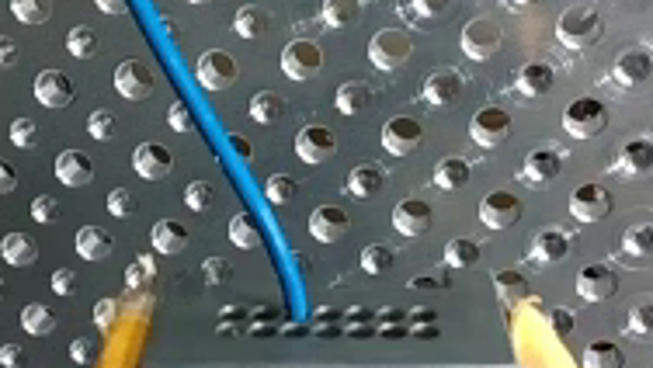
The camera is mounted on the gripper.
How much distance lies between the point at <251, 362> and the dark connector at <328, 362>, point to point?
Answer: Measured point to point, the point at <251, 362> and the dark connector at <328, 362> are 0.008 meters apart.
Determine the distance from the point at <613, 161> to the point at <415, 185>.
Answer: Going straight from the point at <613, 161> to the point at <415, 185> covers 0.044 meters.
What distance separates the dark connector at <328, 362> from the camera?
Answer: Measured from the camera, the dark connector at <328, 362> is 0.113 meters away.
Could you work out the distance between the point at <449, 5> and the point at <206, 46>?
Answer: The real-world distance between the point at <449, 5> and the point at <206, 46> is approximately 0.055 meters.
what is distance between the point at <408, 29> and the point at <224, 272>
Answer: The point at <224, 272> lies at a distance from the point at <408, 29> of about 0.076 meters.
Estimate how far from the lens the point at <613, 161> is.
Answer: Along the camera's viewing axis, the point at <613, 161> is 0.233 meters out.
